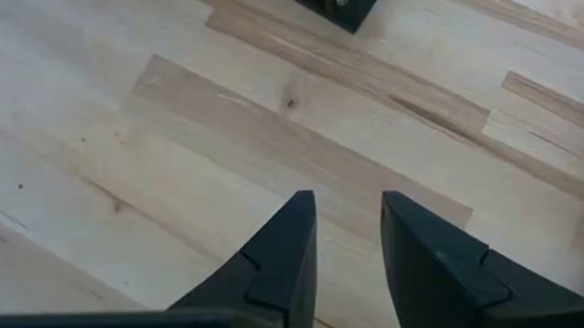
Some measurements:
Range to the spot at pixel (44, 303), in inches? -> Somewhere near 11.0 in.
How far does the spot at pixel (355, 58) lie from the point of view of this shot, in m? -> Roughly 0.285 m from the viewpoint.
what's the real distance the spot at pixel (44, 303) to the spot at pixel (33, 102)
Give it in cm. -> About 12.2 cm.
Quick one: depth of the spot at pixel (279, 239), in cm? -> Somewhere near 8.0 cm.
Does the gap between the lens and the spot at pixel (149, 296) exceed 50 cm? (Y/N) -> N.
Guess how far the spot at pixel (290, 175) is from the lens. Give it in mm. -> Somewhere near 279 mm.
